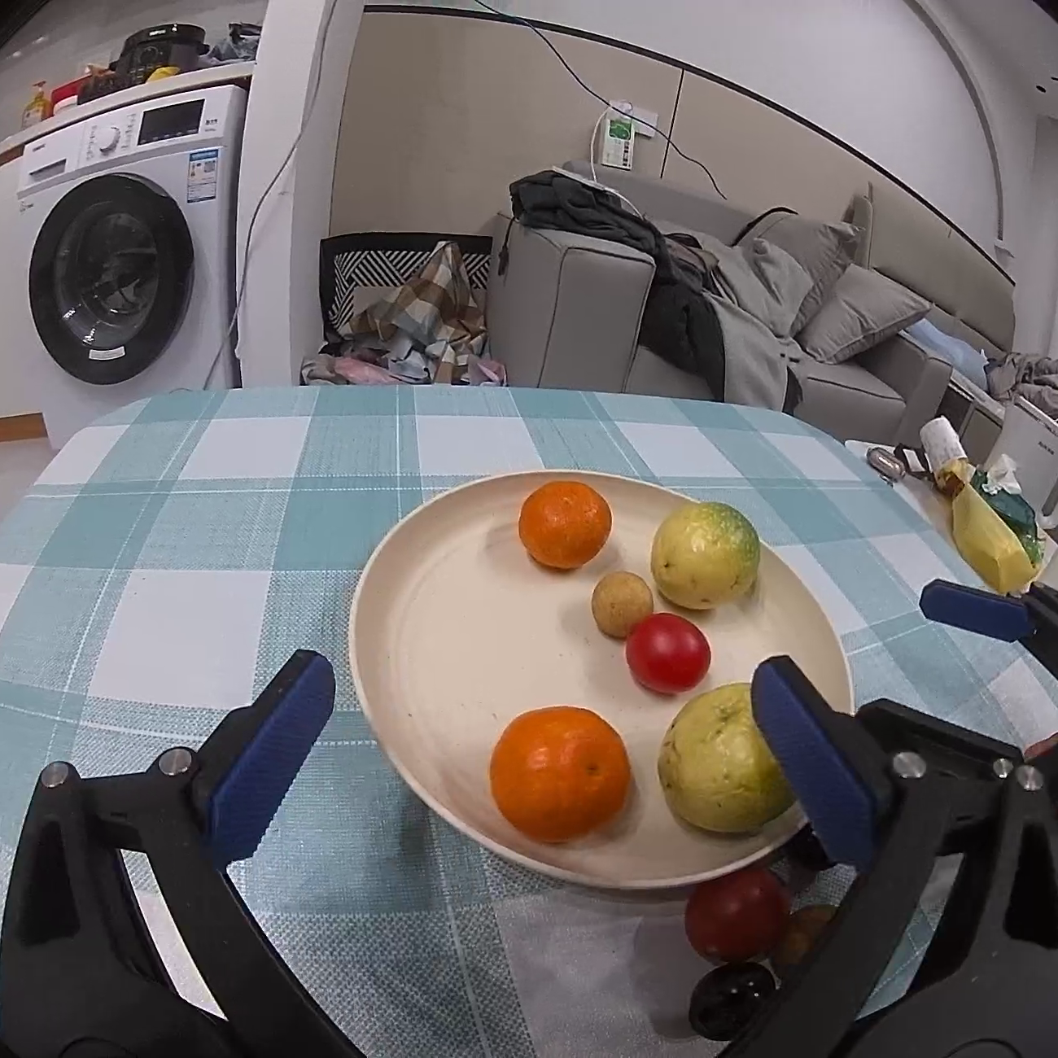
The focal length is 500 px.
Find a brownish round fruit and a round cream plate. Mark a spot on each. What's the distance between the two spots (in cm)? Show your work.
Brownish round fruit: at (620, 601), depth ≈ 18.8 cm
Round cream plate: at (466, 637), depth ≈ 18.7 cm
Difference in the image plane ≈ 6.1 cm
Depth difference = 18.8 - 18.7 = 0.1 cm
Straight-line distance = sqrt(difference in the image plane^2 + depth difference^2) = sqrt(6.1^2 + 0.1^2) = 6.1 cm
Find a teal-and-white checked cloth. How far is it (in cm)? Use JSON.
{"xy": [199, 538], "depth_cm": 20.4}
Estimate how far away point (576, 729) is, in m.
0.125
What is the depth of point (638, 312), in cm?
87.2
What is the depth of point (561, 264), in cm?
79.1
